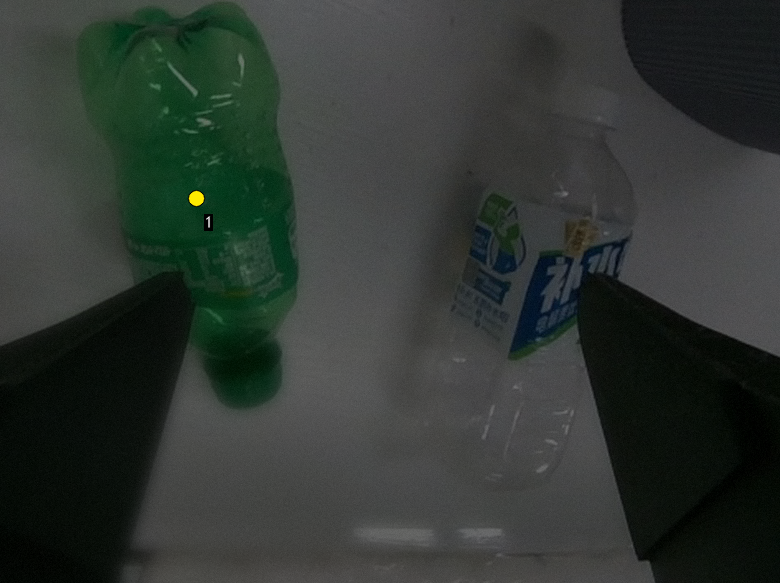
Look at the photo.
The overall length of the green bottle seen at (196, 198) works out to 6.3 inches.
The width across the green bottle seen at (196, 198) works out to 2.3 inches.
